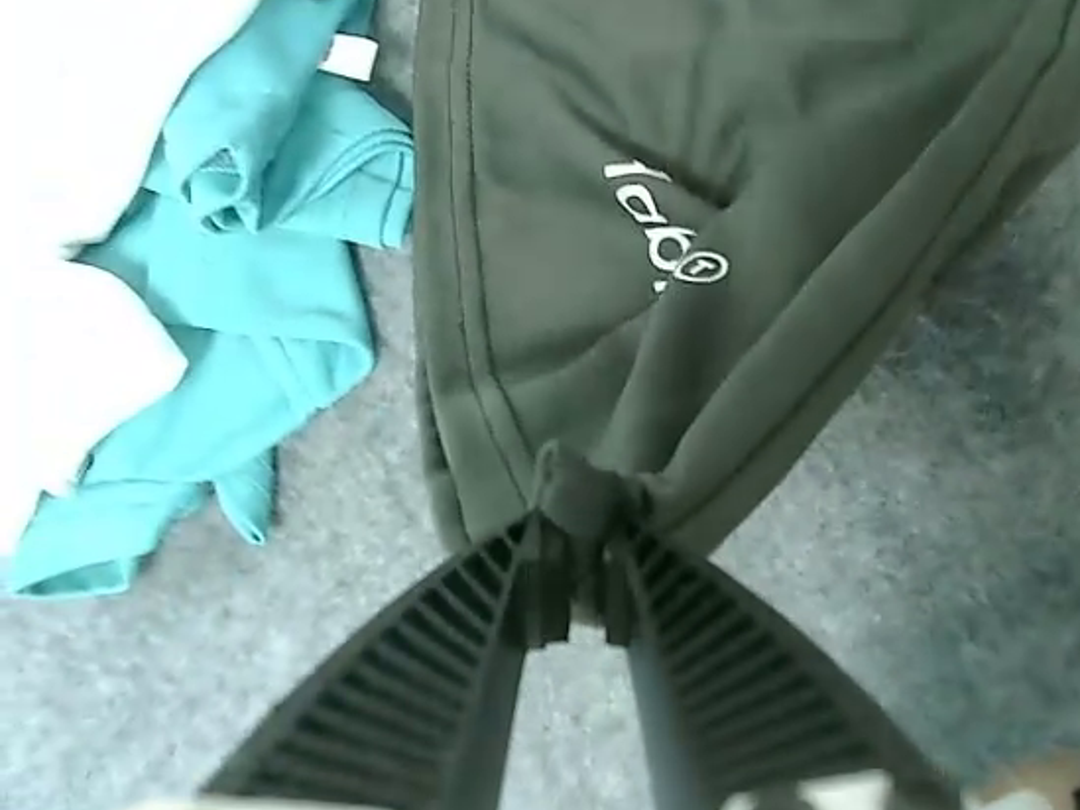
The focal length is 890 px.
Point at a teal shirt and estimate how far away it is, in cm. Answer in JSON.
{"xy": [256, 295], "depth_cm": 27.3}
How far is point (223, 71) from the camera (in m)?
0.25
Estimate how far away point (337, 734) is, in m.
0.09
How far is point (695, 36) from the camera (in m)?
0.24
